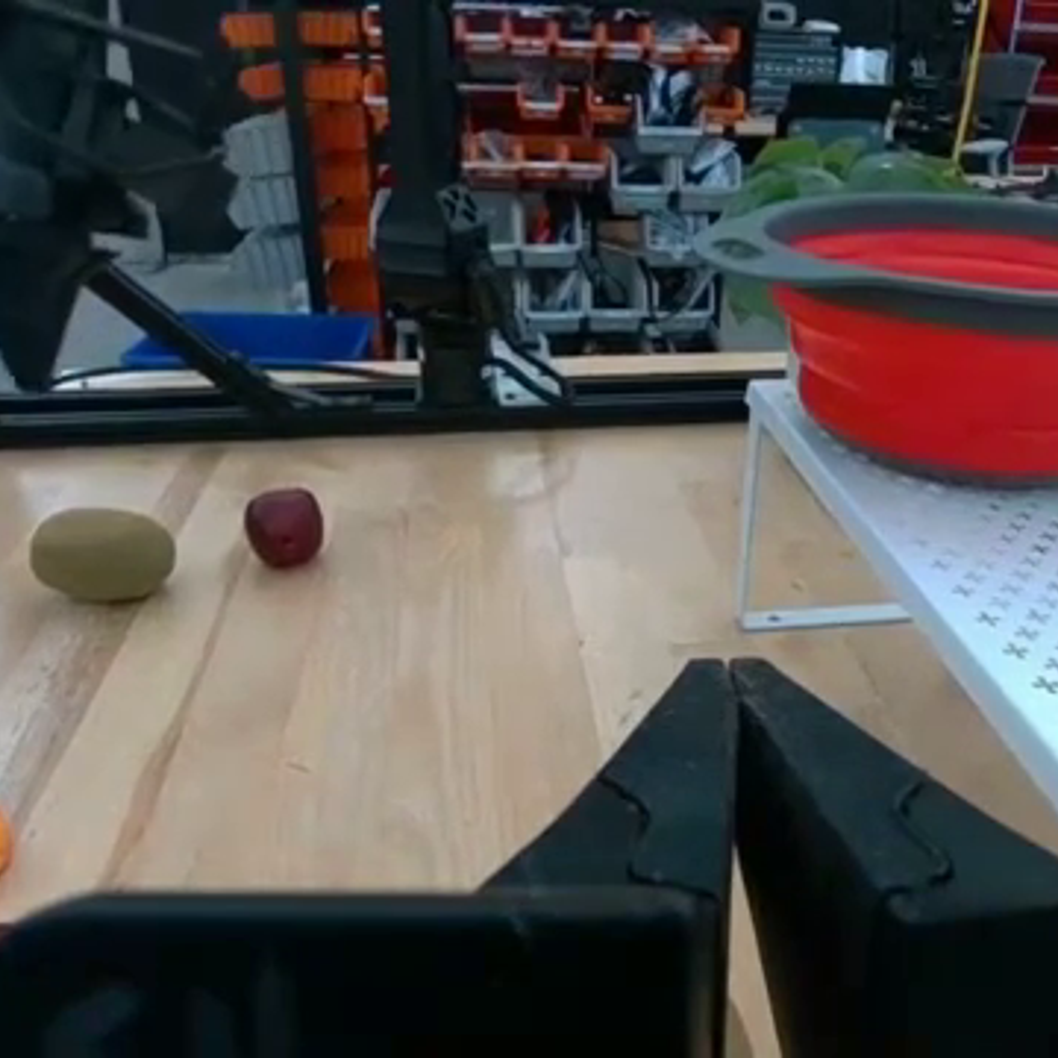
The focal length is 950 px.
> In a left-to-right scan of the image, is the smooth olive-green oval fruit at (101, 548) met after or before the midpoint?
before
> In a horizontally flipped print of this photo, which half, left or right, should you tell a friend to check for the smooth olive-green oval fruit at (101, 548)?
right
